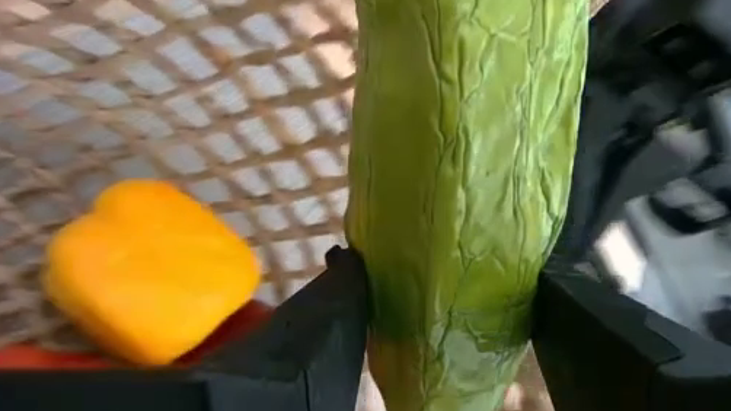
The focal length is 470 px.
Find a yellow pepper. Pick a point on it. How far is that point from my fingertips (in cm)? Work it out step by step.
Where the fingertips would meet: at (454, 266), depth ≈ 10.9 cm
Yellow pepper: at (150, 277), depth ≈ 18.9 cm
Forward = object depth − fingertip depth = 18.9 − 10.9 = 8.0 cm
Right of the fingertips ≈ -11.5 cm
Down from the fingertips ≈ 1.8 cm
Distance = √(forward² + right² + down²) = √(8.0² + (-11.5)² + 1.8²) = 14.1 cm
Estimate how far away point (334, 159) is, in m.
0.213
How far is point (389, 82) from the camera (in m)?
0.080
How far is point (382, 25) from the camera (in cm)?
7.8
